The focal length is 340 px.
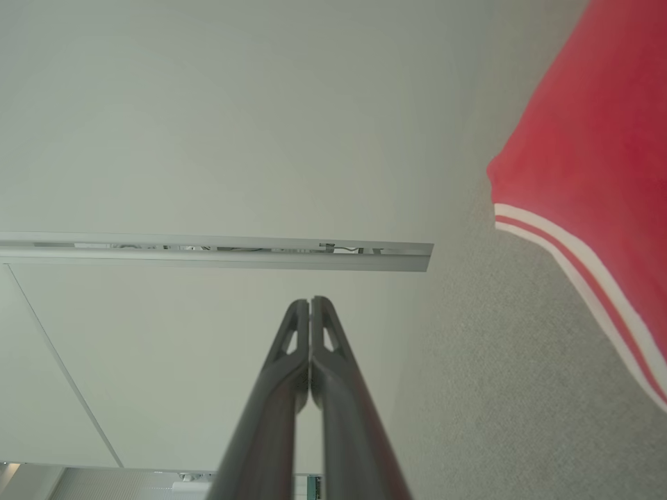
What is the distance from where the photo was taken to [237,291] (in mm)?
818

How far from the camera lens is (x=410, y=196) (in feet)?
2.39

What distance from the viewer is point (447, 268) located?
363mm

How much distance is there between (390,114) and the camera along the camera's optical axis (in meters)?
0.65

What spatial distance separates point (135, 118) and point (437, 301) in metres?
0.62

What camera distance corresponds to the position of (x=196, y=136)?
64.9 cm

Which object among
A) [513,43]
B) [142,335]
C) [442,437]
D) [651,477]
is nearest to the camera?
[651,477]

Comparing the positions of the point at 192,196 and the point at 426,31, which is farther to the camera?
the point at 192,196

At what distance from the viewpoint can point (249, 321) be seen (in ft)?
2.84

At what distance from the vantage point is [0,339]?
853 millimetres

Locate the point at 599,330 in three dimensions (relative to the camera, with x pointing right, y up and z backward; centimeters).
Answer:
(13.0, -4.0, -17.1)

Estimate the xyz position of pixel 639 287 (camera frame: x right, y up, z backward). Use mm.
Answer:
(103, -13, -120)

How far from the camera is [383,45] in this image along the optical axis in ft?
1.95

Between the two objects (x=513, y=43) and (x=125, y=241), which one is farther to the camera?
(x=125, y=241)

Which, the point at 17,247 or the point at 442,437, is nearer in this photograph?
the point at 442,437

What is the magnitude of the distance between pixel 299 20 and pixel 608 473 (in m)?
0.65

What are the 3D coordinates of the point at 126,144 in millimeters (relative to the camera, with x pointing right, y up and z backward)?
(-402, 206, -650)

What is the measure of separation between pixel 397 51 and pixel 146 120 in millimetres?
461

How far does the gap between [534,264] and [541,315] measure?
0.107 ft

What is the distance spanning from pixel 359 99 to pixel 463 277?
1.419ft

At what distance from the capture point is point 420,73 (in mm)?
617

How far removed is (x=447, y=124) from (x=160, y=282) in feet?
2.33

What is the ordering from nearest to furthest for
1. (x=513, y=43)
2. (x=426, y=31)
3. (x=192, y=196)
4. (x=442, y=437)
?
(x=513, y=43), (x=442, y=437), (x=426, y=31), (x=192, y=196)
